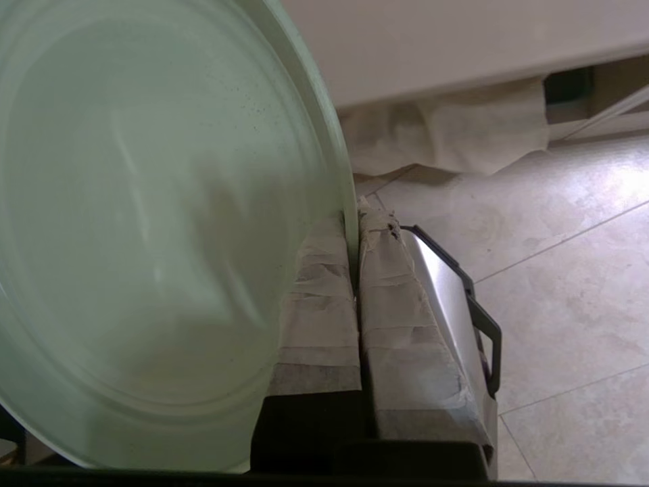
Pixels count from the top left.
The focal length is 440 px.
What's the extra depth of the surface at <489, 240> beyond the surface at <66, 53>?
892 mm.
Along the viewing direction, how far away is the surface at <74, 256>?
193 mm.
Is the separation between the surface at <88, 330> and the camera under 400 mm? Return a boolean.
True
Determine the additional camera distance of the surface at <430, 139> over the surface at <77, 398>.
441 mm.
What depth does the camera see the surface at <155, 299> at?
191 mm.
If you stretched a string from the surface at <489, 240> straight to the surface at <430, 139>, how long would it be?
502 mm.
